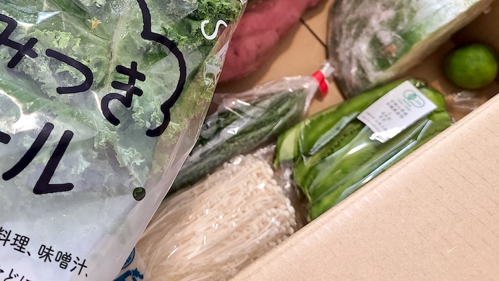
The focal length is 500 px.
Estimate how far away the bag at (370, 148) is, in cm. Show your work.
Endpoints: (295, 187), (437, 90)
True size ≈ 17.0 cm
Size in pixels = √((437 − 295)² + (187 − 90)²) = 172 px
Depth = focal length × true size ÷ size in pixels = 500 × 17.0 ÷ 172 = 49.4 cm
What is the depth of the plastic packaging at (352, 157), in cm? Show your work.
Endpoints: (295, 186), (438, 91)
True size ≈ 17.2 cm
Size in pixels = √((438 − 295)² + (186 − 91)²) = 172 px
Depth = focal length × true size ÷ size in pixels = 500 × 17.2 ÷ 172 = 50.0 cm
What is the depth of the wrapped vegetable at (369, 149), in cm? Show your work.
Endpoints: (293, 183), (434, 88)
True size ≈ 16.9 cm
Size in pixels = √((434 − 293)² + (183 − 88)²) = 170 px
Depth = focal length × true size ÷ size in pixels = 500 × 16.9 ÷ 170 = 49.7 cm
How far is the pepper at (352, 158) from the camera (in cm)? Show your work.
Endpoints: (295, 187), (437, 90)
True size ≈ 17.0 cm
Size in pixels = √((437 − 295)² + (187 − 90)²) = 172 px
Depth = focal length × true size ÷ size in pixels = 500 × 17.0 ÷ 172 = 49.4 cm
